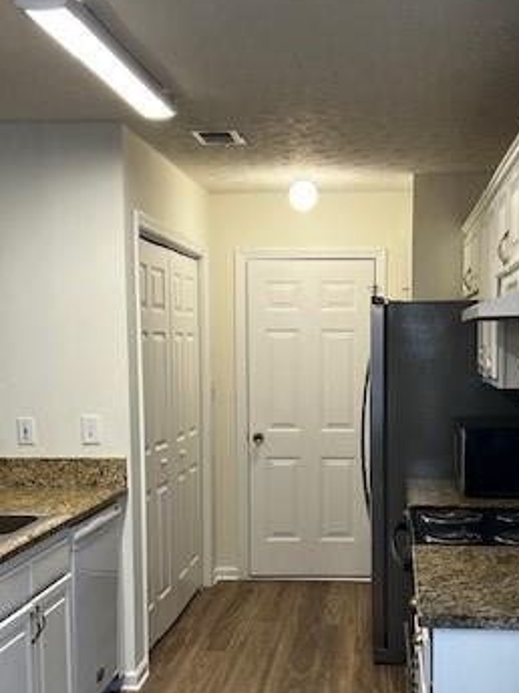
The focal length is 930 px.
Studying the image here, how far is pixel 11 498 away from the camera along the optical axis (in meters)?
3.61

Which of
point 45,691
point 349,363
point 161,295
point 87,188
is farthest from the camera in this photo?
point 349,363

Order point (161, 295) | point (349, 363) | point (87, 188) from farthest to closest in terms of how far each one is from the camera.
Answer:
point (349, 363) > point (161, 295) > point (87, 188)

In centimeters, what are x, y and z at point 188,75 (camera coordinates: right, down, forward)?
(-22, -85, 310)

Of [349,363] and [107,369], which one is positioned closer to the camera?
[107,369]

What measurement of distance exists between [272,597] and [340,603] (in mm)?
415

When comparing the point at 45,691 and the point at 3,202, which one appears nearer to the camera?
the point at 45,691

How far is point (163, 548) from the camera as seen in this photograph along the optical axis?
14.8 ft

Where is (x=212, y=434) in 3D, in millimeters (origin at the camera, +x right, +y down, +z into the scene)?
(-285, 533, 5633)

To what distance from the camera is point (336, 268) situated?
5.60m

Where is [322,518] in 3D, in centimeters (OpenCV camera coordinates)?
(39, 106, 562)

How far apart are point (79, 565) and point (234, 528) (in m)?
2.46

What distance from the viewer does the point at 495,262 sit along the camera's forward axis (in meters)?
3.30

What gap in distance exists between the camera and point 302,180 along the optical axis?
5.01 meters

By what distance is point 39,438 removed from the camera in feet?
12.6

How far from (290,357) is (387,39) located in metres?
3.09

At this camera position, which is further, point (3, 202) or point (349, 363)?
point (349, 363)

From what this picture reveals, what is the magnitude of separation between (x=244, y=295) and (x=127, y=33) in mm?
3002

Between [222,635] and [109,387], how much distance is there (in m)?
1.55

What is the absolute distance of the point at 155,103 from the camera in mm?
3295

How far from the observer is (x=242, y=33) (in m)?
2.68

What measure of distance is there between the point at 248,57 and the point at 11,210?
54.6 inches

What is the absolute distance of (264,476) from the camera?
5.65 meters
